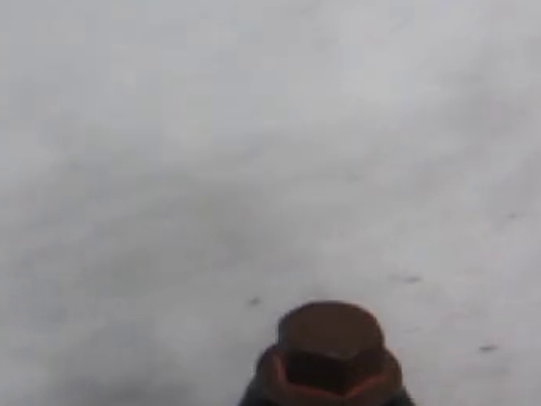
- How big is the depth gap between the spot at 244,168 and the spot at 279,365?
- Close to 4.4 cm.
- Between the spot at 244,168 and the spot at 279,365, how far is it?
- That's roughly 5.2 cm.
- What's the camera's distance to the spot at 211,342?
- The spot at 211,342 sits about 15.0 cm away.
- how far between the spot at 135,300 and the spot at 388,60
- Roughly 6.5 cm.
